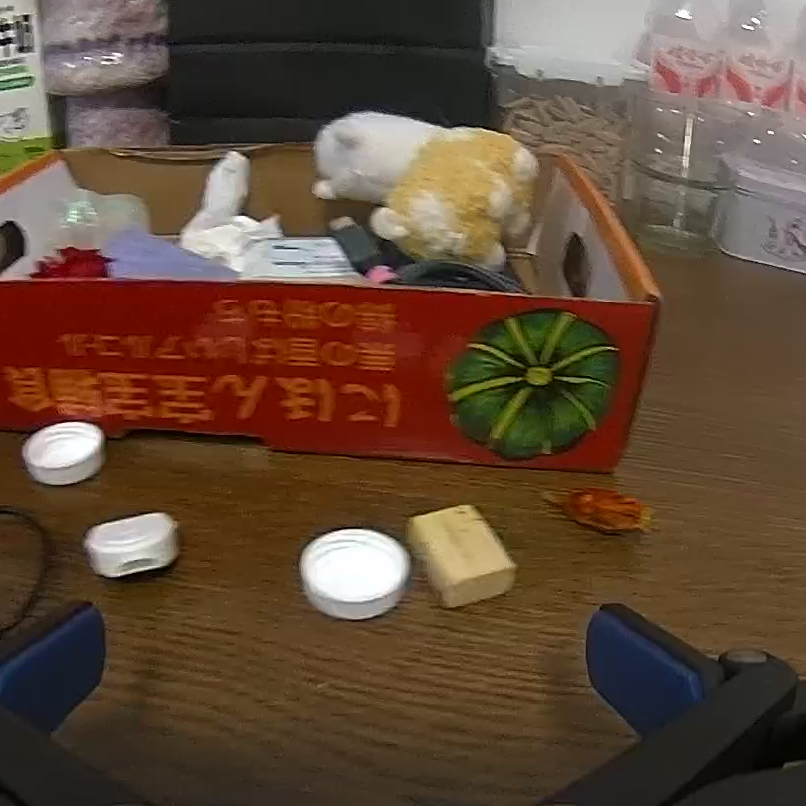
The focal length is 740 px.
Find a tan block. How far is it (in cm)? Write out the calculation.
Pixel: (463, 556)
Edge pixels: (425, 573), (497, 535)
Size in the image = √((497 - 425)² + (573 - 535)²) = 81 px
Real size ≈ 2.5 cm
Distance from the camera = focal length × real size / size in the image = 740 × 2.5 / 81 = 22.8 cm
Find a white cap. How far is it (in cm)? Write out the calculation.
Pixel: (355, 573)
Edge pixels: (299, 574), (410, 574)
Size in the image = 410 - 299 = 111 px
Real size ≈ 3.3 cm
Distance from the camera = focal length × real size / size in the image = 740 × 3.3 / 111 = 22.0 cm
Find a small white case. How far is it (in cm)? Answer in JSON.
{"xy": [131, 546], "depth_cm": 21.4}
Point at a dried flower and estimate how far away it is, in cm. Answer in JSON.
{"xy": [602, 511], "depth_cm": 23.4}
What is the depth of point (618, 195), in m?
0.518
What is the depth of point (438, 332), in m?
0.241
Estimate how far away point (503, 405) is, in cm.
25.5
